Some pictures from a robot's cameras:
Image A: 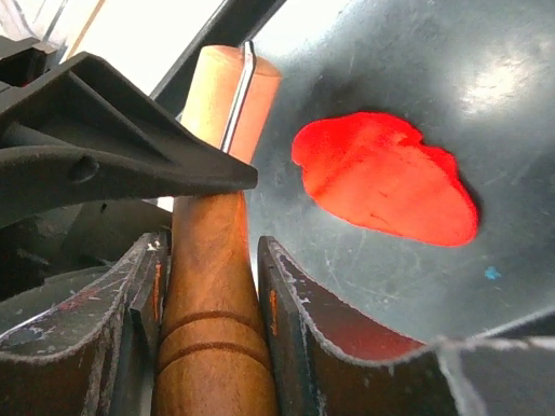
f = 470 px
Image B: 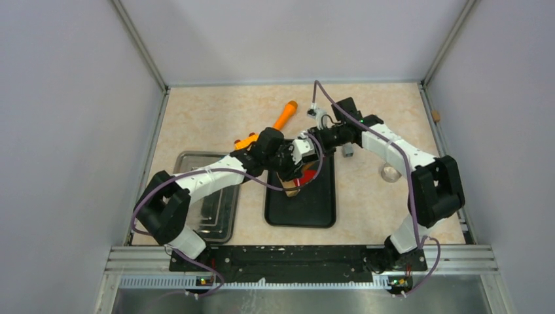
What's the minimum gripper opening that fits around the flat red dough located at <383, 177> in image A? Somewhere near 0.06 m.
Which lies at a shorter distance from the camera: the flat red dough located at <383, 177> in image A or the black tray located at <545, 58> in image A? The closer one is the black tray.
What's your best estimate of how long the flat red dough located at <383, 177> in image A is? around 0.10 m
